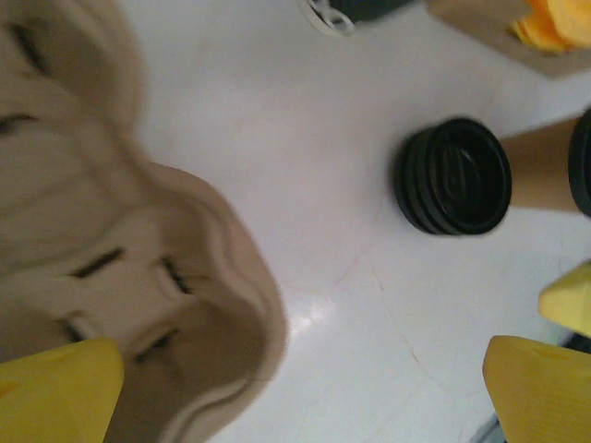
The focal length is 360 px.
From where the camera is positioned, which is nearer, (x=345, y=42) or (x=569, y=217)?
(x=345, y=42)

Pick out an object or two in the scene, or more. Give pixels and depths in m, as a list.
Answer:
- pulp cup carrier [138,277]: 0.165 m

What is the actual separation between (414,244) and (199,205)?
21.3 cm

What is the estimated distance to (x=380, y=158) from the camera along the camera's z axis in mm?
285

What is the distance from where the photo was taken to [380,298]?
0.289 metres

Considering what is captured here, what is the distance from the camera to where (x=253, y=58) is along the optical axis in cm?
23.3

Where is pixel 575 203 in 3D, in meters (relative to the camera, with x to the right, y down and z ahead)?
(0.207, -0.013, 0.266)

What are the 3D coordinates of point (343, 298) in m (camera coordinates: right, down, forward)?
(0.035, 0.058, 0.272)

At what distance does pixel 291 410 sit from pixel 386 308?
0.347ft

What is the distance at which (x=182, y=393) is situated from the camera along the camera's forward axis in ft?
0.465

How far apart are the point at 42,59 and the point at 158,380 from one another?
13.9cm

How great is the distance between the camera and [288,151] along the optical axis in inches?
9.71

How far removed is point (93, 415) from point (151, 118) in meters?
0.164

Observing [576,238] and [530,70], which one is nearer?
[530,70]

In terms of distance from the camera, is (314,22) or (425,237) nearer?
(314,22)

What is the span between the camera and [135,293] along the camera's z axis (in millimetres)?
163

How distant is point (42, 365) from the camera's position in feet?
0.248

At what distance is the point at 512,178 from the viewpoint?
1.002ft
